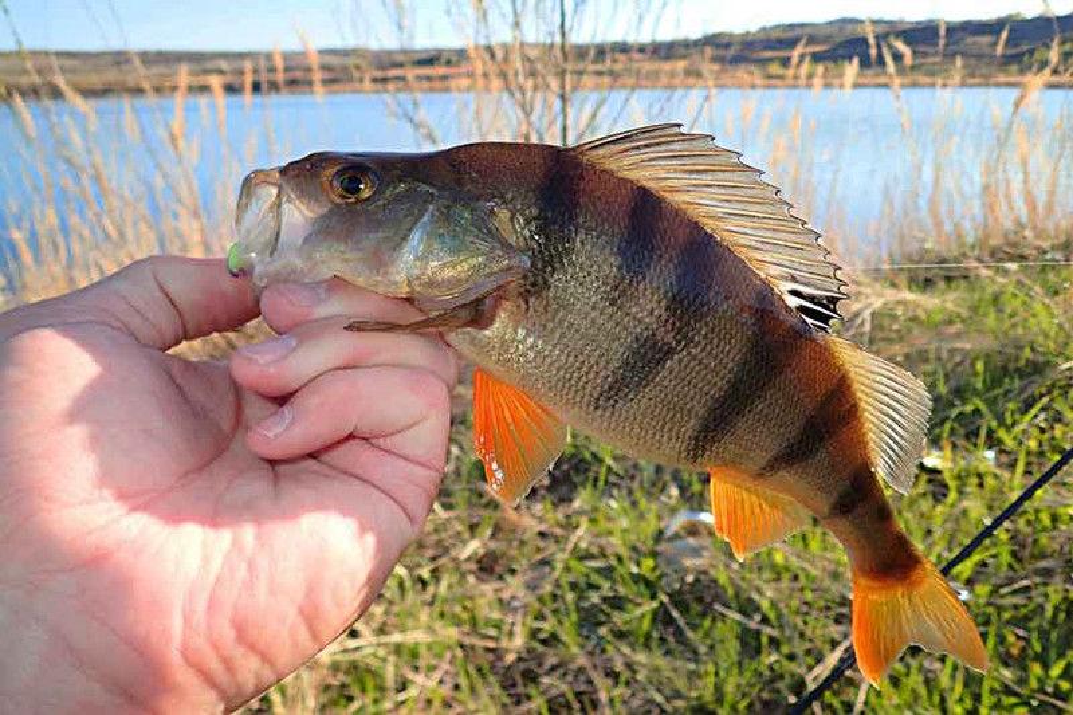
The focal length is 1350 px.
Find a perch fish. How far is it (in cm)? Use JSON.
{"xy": [636, 334], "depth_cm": 36.8}
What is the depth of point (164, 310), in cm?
42.6
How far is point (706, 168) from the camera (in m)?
0.36
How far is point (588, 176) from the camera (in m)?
0.36
